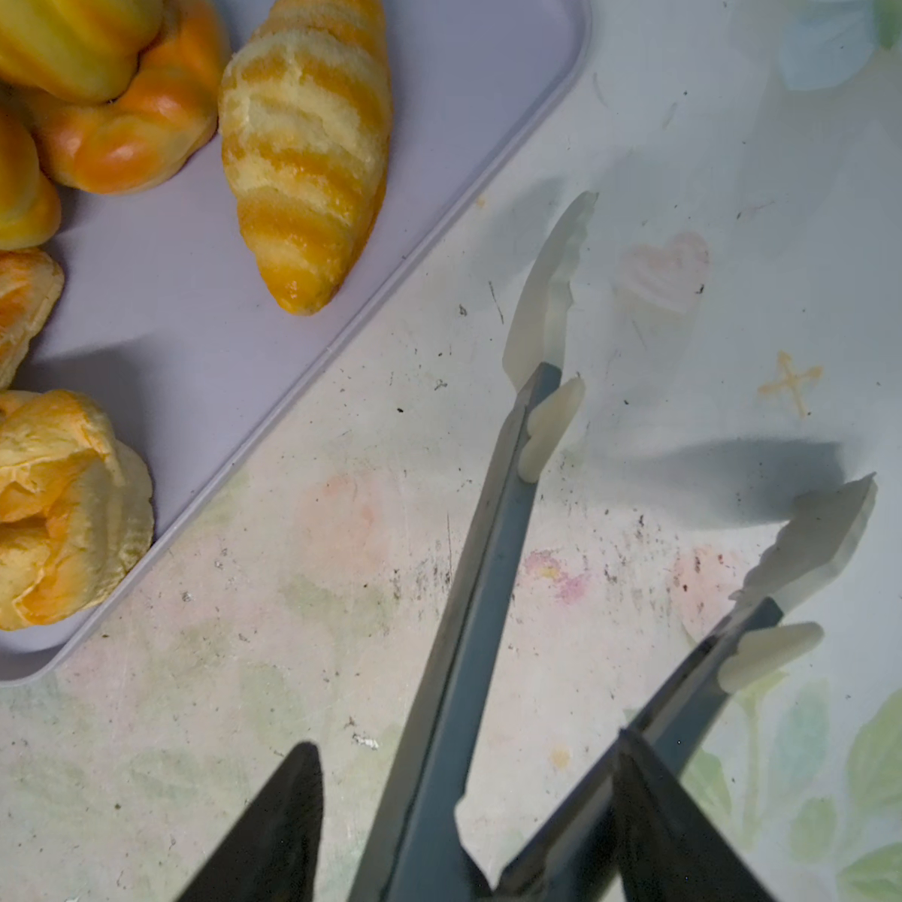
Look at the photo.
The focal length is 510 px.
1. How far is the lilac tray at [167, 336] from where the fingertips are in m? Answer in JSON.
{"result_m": 0.218}
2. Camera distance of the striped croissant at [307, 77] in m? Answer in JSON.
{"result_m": 0.182}
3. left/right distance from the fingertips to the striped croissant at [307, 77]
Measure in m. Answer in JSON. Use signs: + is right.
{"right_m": -0.051}
